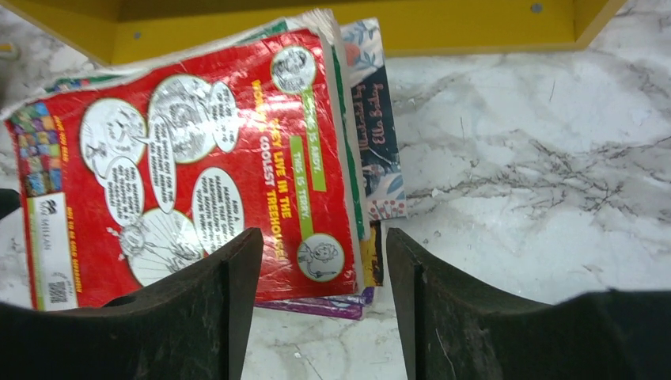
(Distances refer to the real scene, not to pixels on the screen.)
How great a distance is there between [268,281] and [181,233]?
0.176 ft

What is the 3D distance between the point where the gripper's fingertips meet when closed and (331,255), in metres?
0.019

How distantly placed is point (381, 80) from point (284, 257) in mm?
121

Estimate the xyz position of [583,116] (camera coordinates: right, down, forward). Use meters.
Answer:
(0.213, -0.066, 0.294)

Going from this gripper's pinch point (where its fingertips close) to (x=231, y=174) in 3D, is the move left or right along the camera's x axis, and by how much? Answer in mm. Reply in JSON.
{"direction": "left", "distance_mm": 47}

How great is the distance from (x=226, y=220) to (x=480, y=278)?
0.726 feet

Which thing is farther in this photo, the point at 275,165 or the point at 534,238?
the point at 534,238

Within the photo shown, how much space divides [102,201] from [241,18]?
268 millimetres

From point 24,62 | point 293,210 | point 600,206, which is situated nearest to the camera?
point 293,210

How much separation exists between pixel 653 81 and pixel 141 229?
0.404m

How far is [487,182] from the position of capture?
0.302 metres

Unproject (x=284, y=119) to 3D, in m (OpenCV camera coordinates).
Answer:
(-0.026, -0.036, 0.168)

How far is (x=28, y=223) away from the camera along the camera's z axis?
0.202 metres

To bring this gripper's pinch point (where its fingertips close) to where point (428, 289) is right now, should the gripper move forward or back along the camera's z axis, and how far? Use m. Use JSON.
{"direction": "back", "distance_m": 0.065}

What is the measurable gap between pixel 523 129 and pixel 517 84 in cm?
4.3

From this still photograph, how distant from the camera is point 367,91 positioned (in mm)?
210

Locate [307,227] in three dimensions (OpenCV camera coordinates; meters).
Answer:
(-0.015, 0.017, 0.166)

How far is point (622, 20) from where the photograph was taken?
30.0 cm

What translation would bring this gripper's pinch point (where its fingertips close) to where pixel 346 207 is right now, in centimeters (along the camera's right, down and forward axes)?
(1.1, -1.1, 1.4)

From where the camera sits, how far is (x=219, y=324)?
95 millimetres

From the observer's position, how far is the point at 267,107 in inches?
6.69

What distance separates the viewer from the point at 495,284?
11.34 inches

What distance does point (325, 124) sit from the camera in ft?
0.537

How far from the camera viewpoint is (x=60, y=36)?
1.139 ft

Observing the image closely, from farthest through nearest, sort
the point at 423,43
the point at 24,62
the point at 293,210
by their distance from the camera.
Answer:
the point at 24,62 > the point at 423,43 > the point at 293,210

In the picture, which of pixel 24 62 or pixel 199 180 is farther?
pixel 24 62

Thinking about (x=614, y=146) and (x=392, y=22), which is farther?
(x=392, y=22)
